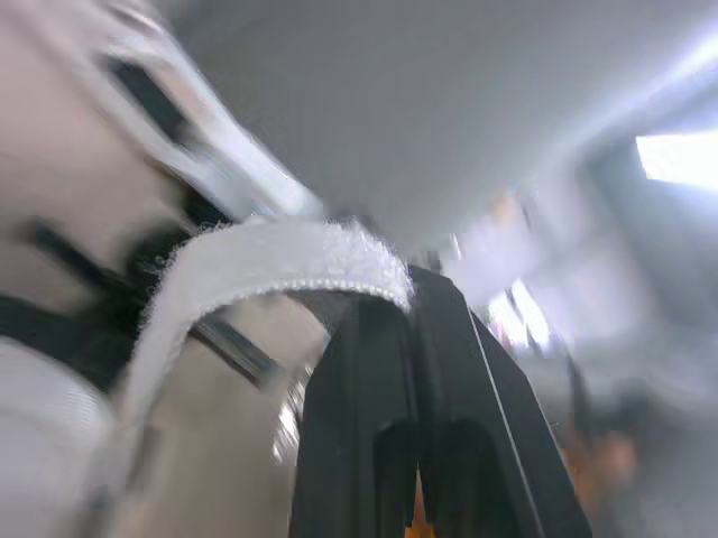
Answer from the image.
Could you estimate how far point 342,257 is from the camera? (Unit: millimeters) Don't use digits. Seventy millimetres
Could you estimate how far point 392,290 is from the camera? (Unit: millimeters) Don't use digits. Seventy-one millimetres
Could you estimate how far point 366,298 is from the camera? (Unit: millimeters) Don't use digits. Seventy millimetres
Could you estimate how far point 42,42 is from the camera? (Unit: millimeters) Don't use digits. Three hundred thirty-six millimetres
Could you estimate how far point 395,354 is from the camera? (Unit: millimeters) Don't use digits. Sixty-three millimetres
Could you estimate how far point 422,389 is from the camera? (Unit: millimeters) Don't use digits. Sixty-two millimetres
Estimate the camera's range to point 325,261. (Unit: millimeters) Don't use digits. Sixty-eight millimetres
